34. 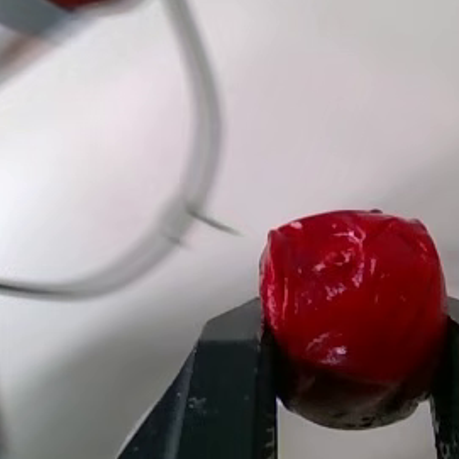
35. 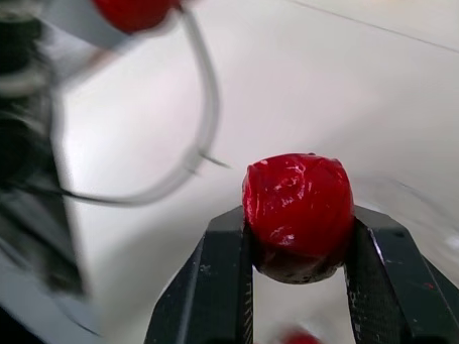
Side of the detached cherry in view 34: right.
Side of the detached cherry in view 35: right.
